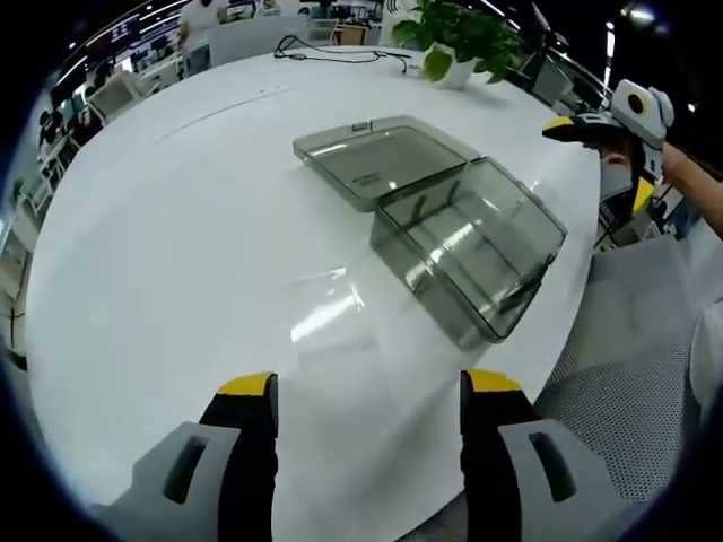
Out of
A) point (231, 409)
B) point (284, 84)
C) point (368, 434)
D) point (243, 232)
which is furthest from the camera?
point (284, 84)

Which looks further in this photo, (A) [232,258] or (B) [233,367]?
(A) [232,258]

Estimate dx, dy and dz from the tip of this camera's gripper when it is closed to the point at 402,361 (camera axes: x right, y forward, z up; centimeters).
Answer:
(2.0, 2.9, -0.1)

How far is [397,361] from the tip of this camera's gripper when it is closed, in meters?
0.033

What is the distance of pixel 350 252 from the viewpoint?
0.590 feet

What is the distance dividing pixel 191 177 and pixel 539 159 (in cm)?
58.1

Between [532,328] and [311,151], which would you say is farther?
[311,151]

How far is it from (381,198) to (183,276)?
0.164 meters

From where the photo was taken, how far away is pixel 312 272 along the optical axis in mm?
167

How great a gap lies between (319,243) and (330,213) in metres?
0.032

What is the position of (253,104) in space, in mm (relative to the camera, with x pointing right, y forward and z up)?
(-193, 301, 283)

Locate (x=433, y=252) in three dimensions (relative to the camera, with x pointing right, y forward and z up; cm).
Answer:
(5.4, 18.9, 1.4)

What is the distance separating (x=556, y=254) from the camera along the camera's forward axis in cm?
15.0

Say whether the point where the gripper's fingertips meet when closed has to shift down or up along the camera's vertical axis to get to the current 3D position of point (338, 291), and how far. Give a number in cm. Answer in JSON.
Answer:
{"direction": "up", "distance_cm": 4.3}

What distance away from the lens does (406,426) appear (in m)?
0.124

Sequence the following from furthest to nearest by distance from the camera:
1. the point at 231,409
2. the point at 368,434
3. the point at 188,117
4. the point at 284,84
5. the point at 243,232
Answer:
the point at 284,84 → the point at 188,117 → the point at 243,232 → the point at 368,434 → the point at 231,409

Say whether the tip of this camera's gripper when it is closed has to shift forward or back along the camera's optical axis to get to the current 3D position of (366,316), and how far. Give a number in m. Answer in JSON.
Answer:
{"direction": "forward", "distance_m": 0.041}

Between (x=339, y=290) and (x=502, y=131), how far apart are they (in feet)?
1.568

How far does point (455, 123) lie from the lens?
340 mm

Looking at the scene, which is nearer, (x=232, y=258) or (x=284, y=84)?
(x=232, y=258)

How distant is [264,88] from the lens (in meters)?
0.345

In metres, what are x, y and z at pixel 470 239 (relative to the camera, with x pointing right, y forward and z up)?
(0.095, 0.203, 0.027)

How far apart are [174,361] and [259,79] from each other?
0.589 meters

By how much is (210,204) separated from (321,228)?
4.55 inches

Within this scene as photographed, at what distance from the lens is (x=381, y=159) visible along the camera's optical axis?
205 millimetres

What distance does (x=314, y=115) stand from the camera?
0.938ft

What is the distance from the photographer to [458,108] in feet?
1.285
